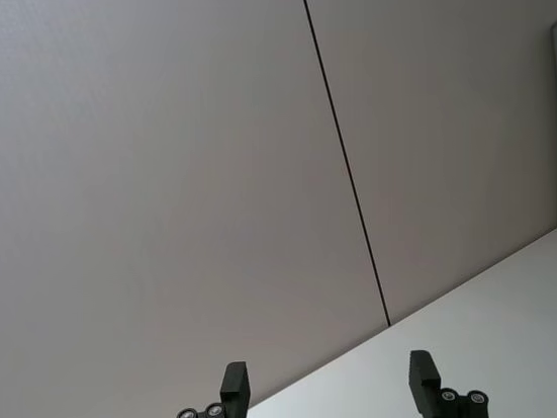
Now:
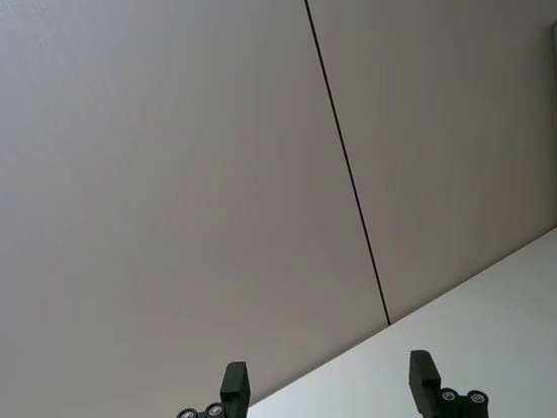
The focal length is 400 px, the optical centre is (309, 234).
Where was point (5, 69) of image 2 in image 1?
[7, 73]
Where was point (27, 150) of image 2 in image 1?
[29, 153]
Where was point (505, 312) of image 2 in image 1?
[506, 313]
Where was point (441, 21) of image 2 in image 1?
[440, 23]
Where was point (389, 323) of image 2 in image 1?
[390, 324]
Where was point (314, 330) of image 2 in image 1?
[315, 331]
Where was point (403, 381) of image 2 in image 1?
[403, 381]
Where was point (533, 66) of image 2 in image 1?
[532, 67]
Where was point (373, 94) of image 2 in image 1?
[373, 96]
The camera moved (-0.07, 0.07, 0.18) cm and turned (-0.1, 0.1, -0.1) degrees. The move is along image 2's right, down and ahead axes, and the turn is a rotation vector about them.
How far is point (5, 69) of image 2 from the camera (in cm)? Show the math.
Match in image 1: (7, 73)
Lens distortion: small
With the camera's turn undone = (7, 73) rotated by (0.1, -0.1, 0.1) degrees = (6, 71)
Disparity in y = 71 - 69 = 2 px, too small to triangulate
Depth: about 36.6 cm
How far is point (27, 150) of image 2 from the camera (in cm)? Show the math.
Match in image 1: (29, 153)
Lens distortion: small
With the camera's turn undone = (29, 153) rotated by (0.1, -0.1, 0.1) degrees = (28, 152)
Disparity in y = 152 - 150 = 2 px, too small to triangulate
Depth: about 38.2 cm
